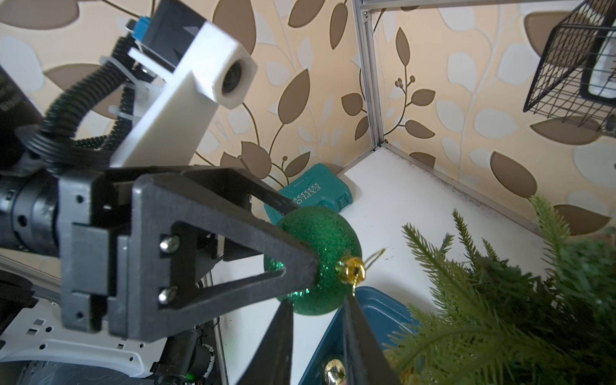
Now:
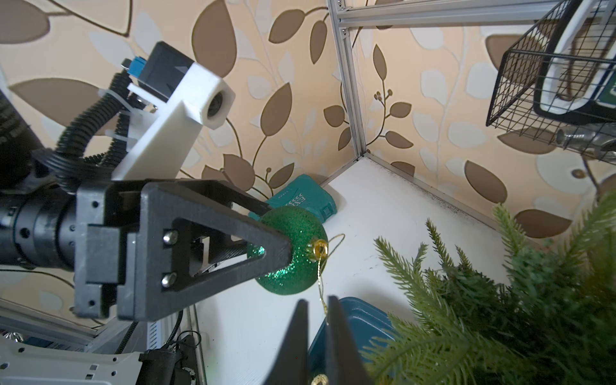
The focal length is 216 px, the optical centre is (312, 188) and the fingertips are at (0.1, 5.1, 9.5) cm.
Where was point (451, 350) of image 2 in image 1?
[485, 341]
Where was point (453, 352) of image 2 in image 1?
[486, 343]
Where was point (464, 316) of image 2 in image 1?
[497, 308]
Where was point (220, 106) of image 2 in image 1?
[238, 81]
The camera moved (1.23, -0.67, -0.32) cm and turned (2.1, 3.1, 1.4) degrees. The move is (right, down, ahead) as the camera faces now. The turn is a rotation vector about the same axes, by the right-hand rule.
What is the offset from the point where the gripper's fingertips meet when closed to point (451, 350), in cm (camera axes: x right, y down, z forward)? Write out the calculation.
Match in image 1: (485, 341)
Lens distortion: small
With the camera's turn undone = (485, 341) rotated by (-2.1, -3.1, -1.4) degrees = (474, 342)
Disparity in x = 474 - 451 = 23 px
Pixels from centre = 474 - 312 = 162 px
Depth = (focal length * move right - pixels from centre * move ahead) / disparity = (216 * 1.23 - 162 * (-0.32)) / 23 = (265.68 - (-51.84)) / 23 = 317.52 / 23 = 13.8 cm
Right of the camera: about 8.9 cm
Down from the camera: about 9.7 cm
From the fingertips = (right, down, depth) - fingertips = (8.9, 9.7, 13.8) - (0.1, 5.1, 9.5) = (8.8, 4.6, 4.3) cm
Between the fingers? no
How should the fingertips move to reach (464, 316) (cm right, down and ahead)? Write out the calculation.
Match in image 1: (497, 308)
Lens distortion: small
With the camera's turn undone = (497, 308) rotated by (-2.1, -3.1, -1.4) degrees = (484, 309)
Disparity in x = 484 - 464 = 20 px
Pixels from centre = 484 - 312 = 172 px
Depth = (focal length * move right - pixels from centre * move ahead) / disparity = (216 * 1.23 - 172 * (-0.32)) / 20 = (265.68 - (-55.04)) / 20 = 320.72 / 20 = 16.0 cm
Right of the camera: about 11.2 cm
Down from the camera: about 8.8 cm
From the fingertips = (right, down, depth) - fingertips = (11.2, 8.8, 16.0) - (0.1, 5.1, 9.5) = (11.1, 3.7, 6.5) cm
Between the fingers? no
